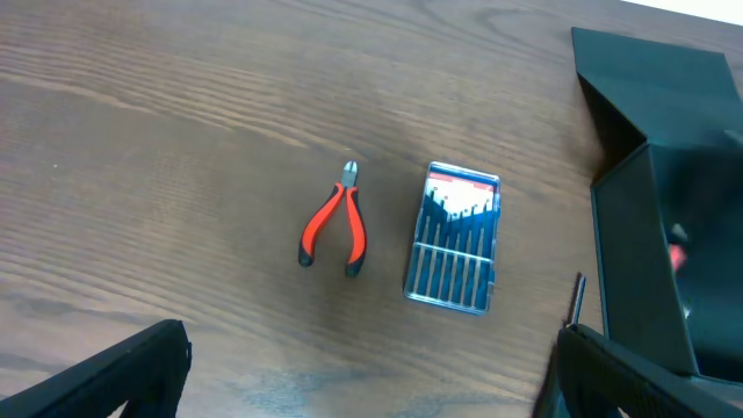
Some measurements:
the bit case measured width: 0.07 meters
